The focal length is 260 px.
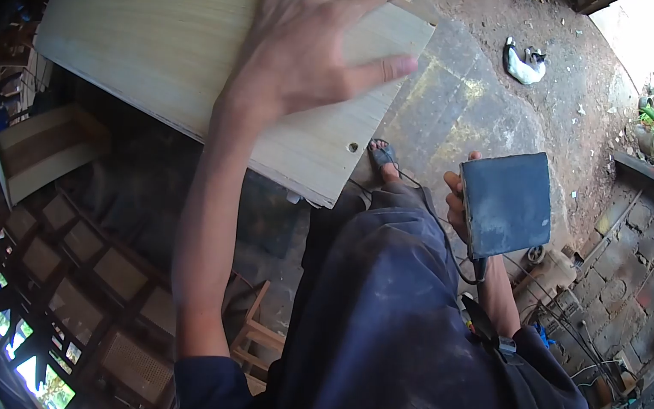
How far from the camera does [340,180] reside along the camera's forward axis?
0.721 ft

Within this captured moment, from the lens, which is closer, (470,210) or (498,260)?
(470,210)

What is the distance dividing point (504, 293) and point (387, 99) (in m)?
0.368

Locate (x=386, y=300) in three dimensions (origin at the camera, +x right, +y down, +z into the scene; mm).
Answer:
(76, 126, 321)

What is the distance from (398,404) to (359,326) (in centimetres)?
10.8

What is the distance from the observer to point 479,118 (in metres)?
1.139

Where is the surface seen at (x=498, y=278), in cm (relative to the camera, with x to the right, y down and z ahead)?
(27.5, 12.0, 34.7)

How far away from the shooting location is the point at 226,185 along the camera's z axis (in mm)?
191

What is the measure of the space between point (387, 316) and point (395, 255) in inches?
4.11

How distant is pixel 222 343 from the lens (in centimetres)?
25.1

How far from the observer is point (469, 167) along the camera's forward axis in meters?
0.235

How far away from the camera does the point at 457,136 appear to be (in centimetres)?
120.7

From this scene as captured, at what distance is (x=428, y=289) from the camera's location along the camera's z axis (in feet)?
1.187

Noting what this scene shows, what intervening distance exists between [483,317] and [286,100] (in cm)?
35.9

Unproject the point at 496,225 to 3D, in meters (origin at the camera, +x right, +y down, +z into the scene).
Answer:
(0.177, 0.021, 0.234)

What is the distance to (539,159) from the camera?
214 millimetres

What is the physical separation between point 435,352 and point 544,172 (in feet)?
0.758

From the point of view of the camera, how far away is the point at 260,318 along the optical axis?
1.947m

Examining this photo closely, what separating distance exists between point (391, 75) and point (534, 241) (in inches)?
9.31
